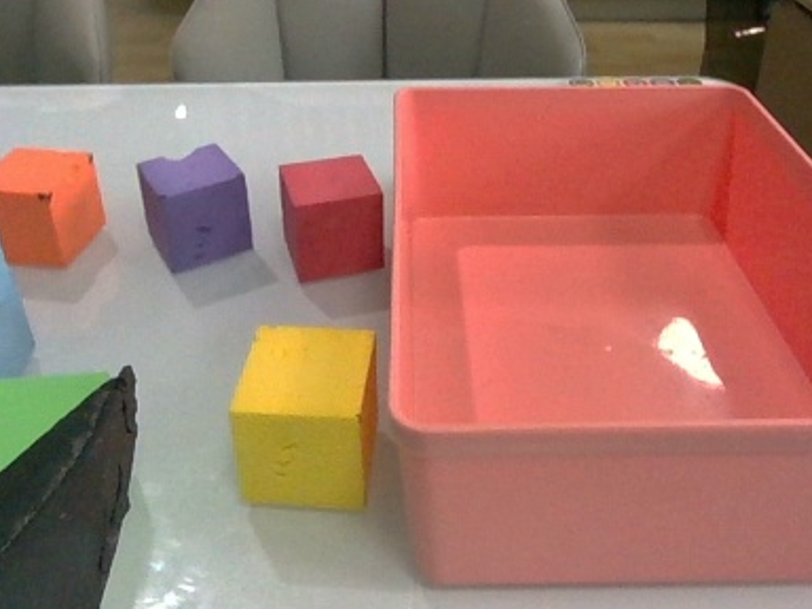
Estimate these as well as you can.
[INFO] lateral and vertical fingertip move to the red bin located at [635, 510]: right 3.6 inches; down 8.0 inches
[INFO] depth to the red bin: 13.1 inches
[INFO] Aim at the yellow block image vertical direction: down
